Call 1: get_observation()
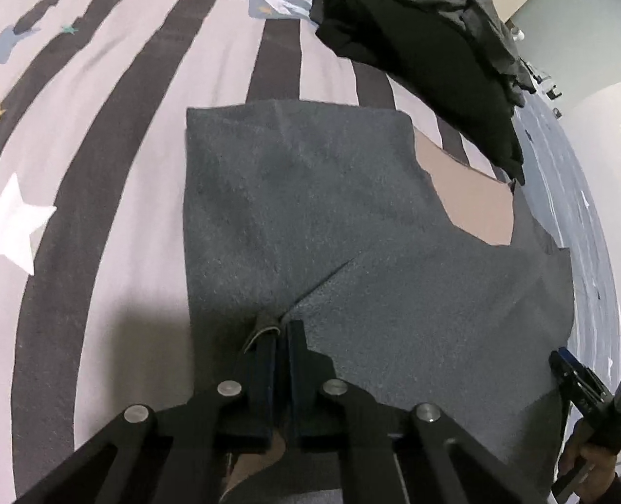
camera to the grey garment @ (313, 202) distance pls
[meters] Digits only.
0.18
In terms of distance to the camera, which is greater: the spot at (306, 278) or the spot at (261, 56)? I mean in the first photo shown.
spot at (261, 56)
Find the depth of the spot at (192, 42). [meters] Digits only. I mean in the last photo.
0.20
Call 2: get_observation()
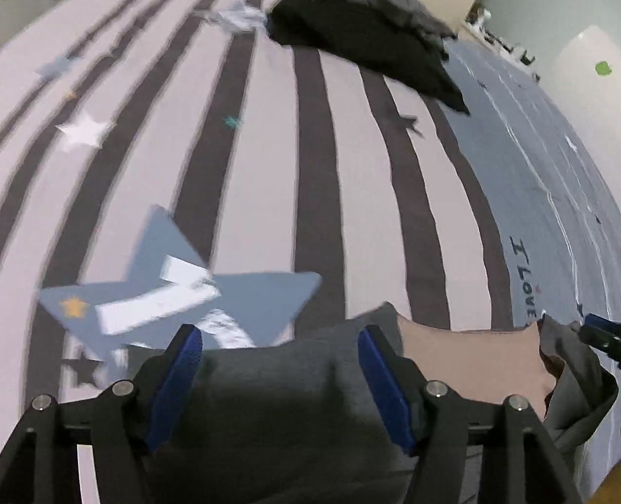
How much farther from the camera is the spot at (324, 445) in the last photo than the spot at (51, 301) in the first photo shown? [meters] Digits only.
0.05
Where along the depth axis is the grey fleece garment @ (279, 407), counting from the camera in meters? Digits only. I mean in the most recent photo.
0.16
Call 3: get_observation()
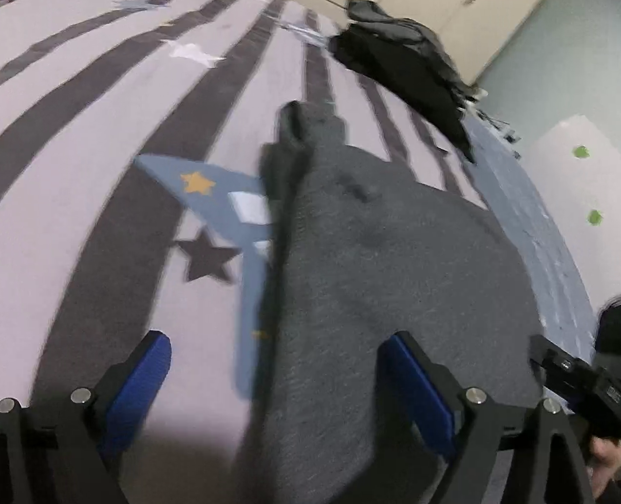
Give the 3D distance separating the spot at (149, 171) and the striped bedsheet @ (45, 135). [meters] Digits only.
0.08
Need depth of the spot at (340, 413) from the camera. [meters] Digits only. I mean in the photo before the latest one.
0.17
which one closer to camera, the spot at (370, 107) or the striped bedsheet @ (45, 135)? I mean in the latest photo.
striped bedsheet @ (45, 135)
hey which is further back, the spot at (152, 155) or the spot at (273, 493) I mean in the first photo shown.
spot at (152, 155)
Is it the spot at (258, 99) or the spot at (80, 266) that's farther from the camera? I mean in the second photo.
spot at (258, 99)
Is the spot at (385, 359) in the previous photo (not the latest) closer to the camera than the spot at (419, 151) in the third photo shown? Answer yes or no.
yes
